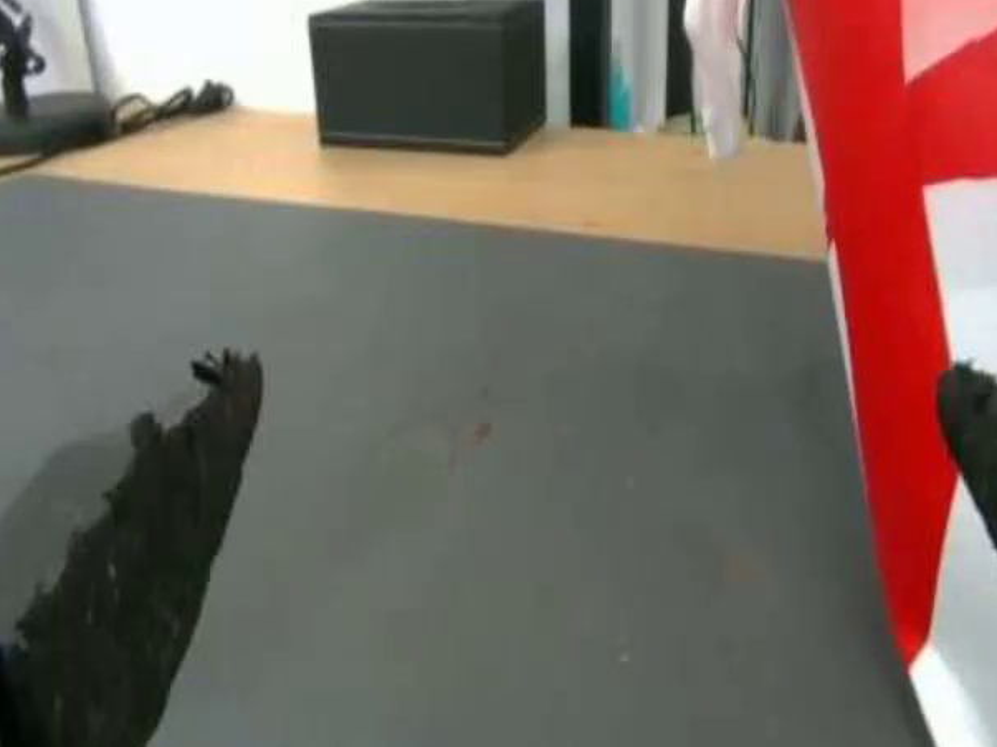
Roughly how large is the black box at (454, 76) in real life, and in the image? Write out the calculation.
True span ~ 22.6 cm
Opposite edges: (314, 76), (544, 76)
Span in the image = 544 - 314 = 230 px
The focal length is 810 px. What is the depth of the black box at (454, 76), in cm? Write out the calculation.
Depth = focal length * true span / span in the image = 810 * 22.6 / 230 = 79.6 cm
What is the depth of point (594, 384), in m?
0.417
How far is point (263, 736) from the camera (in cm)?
25.8
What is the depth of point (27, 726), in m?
0.076
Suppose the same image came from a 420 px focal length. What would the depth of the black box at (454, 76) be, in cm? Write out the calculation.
Depth = focal length * true span / span in the image = 420 * 22.6 / 230 = 41.3 cm
